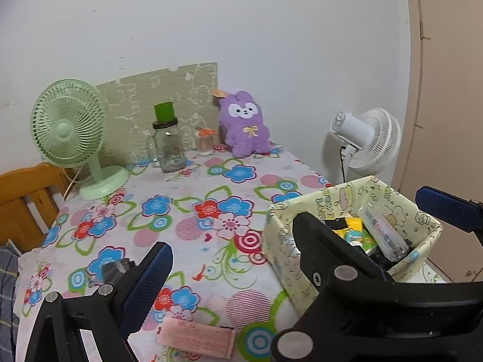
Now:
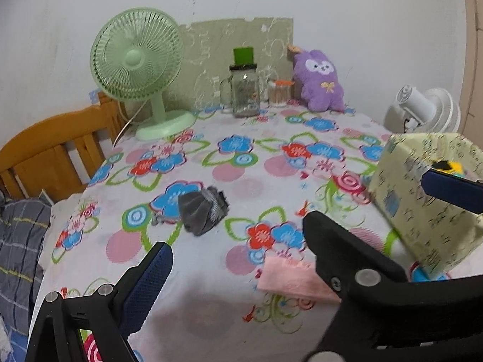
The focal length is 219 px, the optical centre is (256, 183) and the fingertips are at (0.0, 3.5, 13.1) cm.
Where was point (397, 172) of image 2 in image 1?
[275, 243]
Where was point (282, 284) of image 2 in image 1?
[175, 340]
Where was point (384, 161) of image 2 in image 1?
[266, 230]
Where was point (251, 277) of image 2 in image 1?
[153, 332]
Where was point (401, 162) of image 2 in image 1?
[275, 234]
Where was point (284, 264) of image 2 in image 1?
[177, 324]
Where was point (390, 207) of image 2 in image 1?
[278, 271]
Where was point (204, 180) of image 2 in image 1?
[126, 246]
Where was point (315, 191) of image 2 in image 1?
[214, 254]
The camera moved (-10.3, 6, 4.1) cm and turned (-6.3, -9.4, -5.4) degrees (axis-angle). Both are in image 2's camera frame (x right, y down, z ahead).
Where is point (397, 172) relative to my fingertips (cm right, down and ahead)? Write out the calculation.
Same point in image 1: (275, 243)
Lens distortion: too large to triangulate
Estimated depth: about 21.4 cm
Right of the camera: about 16.2 cm
Down from the camera: about -1.2 cm
From the fingertips = (right, down, depth) - fingertips = (16.2, -1.2, 21.4) - (0.0, 3.5, 13.1) = (16.2, -4.7, 8.3) cm
Between the fingers? no
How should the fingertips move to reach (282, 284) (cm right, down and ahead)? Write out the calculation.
Same point in image 1: (175, 340)
Lens distortion: too large to triangulate
Estimated depth: about 18.7 cm
Right of the camera: about 2.4 cm
Down from the camera: about 9.4 cm
From the fingertips = (right, down, depth) - fingertips = (2.4, 9.4, 18.7) - (0.0, 3.5, 13.1) = (2.4, 5.9, 5.6) cm
Between the fingers? no
